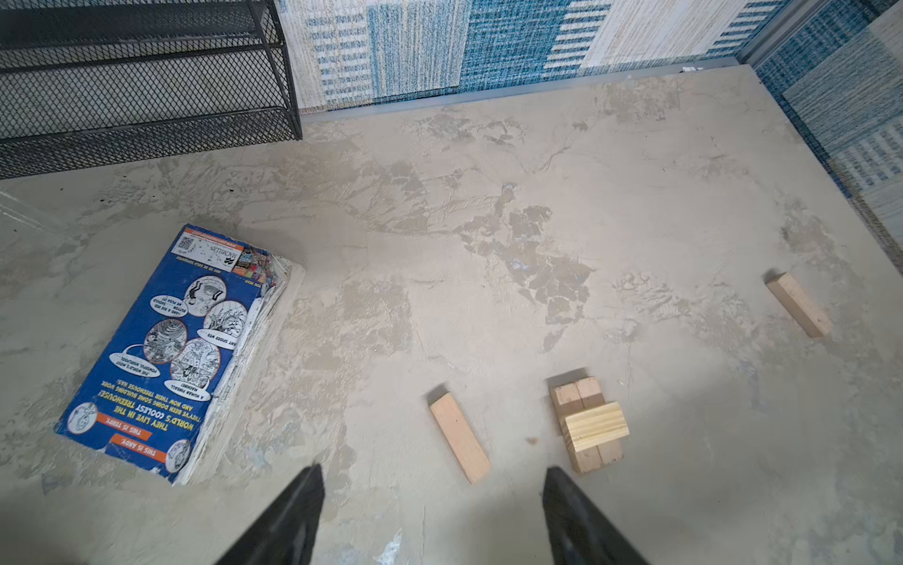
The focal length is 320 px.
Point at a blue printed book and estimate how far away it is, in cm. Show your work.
Pixel: (170, 366)
Endpoints: (124, 319), (236, 384)
Size in pixels = √((236 - 124)² + (384 - 319)²) = 129 px
Real size ≈ 12.5 cm
Depth = focal length · real size / size in pixels = 320 · 12.5 / 129 = 31.0 cm
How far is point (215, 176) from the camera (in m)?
0.382
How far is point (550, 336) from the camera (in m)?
0.358
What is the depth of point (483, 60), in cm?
45.8
